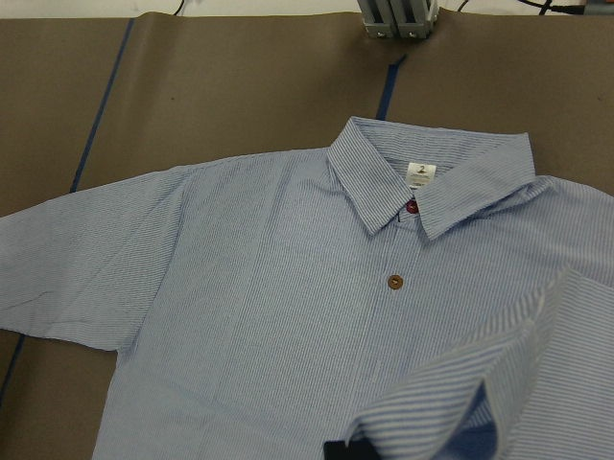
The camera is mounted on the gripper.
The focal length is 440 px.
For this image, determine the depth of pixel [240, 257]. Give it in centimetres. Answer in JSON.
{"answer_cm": 47.4}
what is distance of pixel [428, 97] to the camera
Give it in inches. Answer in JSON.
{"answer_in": 17.2}
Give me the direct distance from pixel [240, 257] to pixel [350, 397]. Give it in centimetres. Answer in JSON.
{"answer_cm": 18.1}
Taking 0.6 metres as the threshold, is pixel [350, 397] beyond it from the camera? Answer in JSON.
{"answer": false}
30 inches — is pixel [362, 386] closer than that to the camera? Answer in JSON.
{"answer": true}
